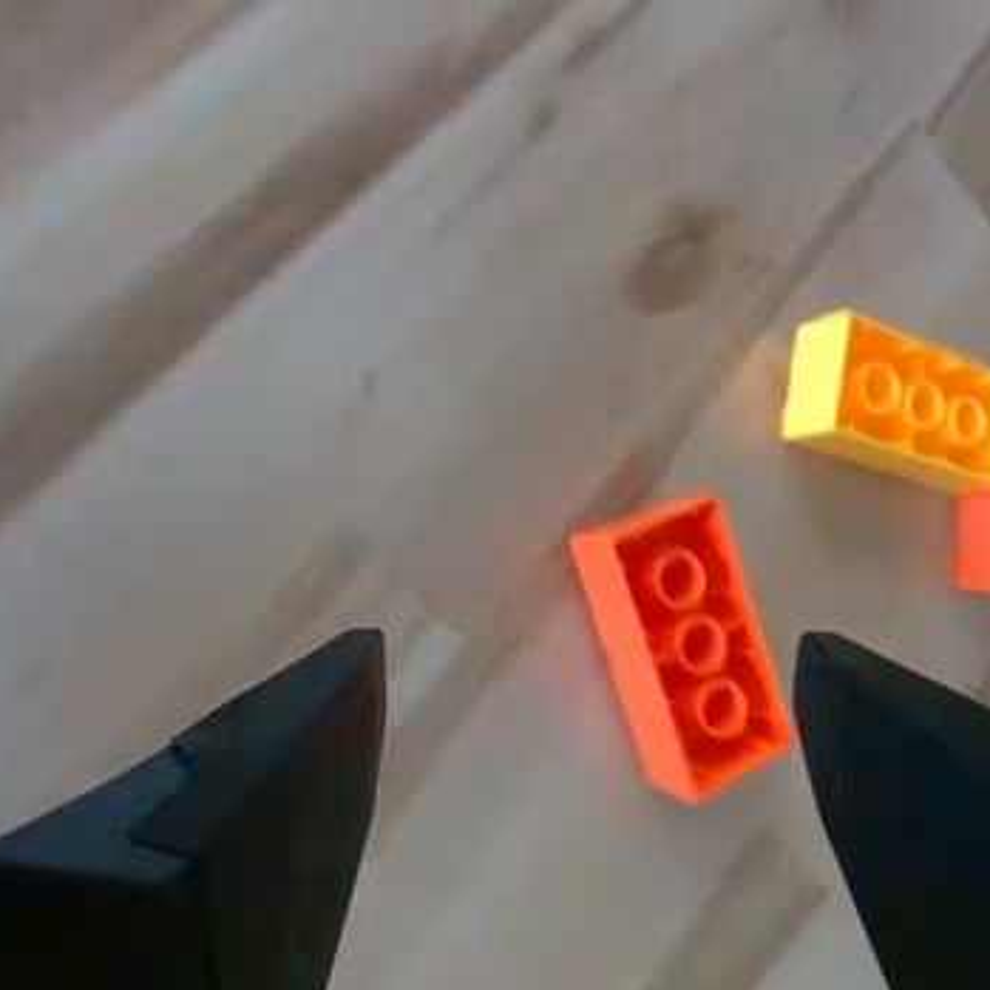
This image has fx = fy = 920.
- Along the approach direction, how far is the orange block @ (676, 622) past the fingertips? Report lengths in centimetres. No need to be exact. Spell it out.
- nine centimetres
- Looking at this frame, should the TCP go left to align with the orange block @ (676, 622)? Write 1 for yes and 0 for no.
- 0
